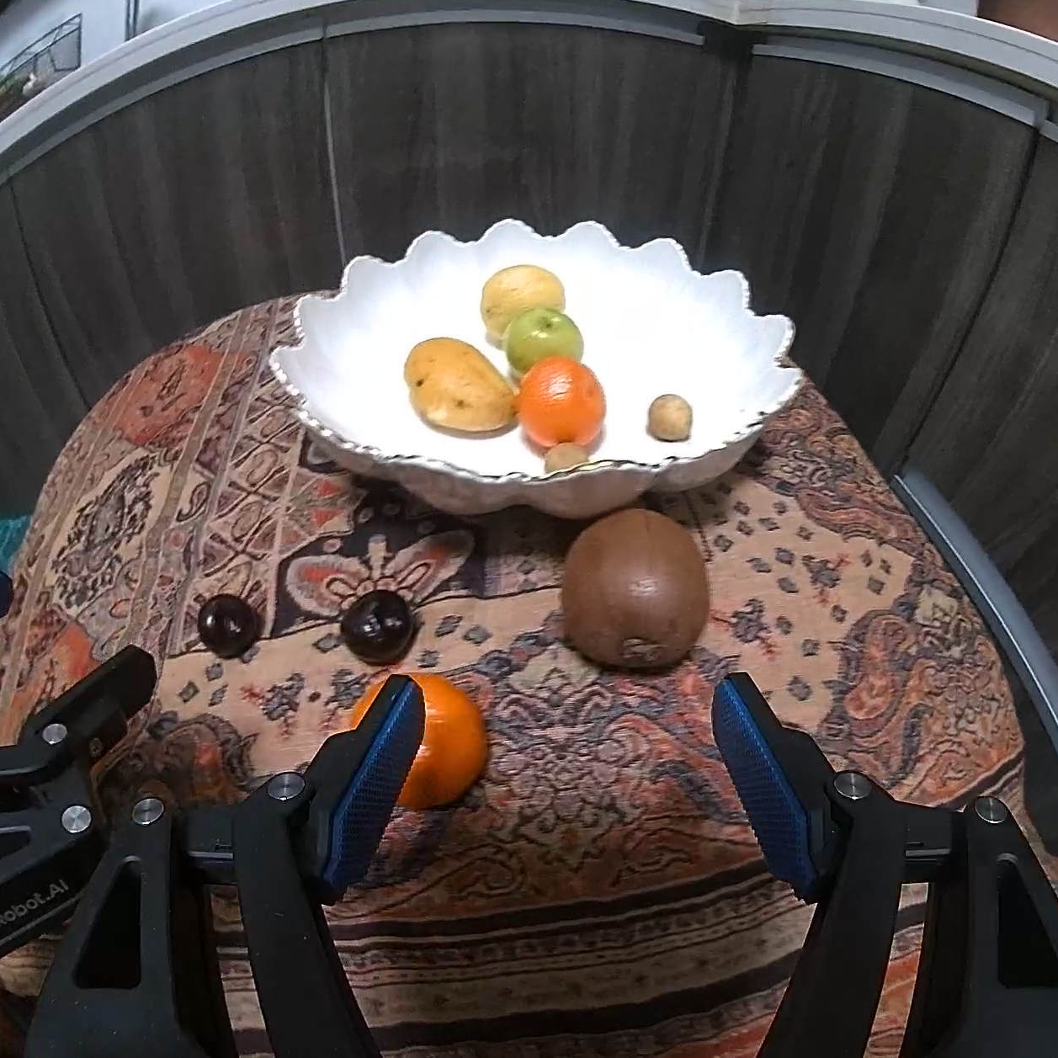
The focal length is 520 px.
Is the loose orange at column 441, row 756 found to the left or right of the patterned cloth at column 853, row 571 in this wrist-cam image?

left

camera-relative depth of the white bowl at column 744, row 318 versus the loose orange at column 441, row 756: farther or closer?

farther

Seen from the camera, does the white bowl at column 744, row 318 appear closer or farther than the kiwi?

farther

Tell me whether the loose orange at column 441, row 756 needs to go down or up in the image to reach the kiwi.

up

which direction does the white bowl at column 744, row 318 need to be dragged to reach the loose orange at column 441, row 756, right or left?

left

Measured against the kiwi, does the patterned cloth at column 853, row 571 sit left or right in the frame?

right

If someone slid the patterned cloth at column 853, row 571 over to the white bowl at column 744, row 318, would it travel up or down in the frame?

up

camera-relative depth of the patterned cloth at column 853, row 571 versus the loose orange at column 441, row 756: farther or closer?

farther

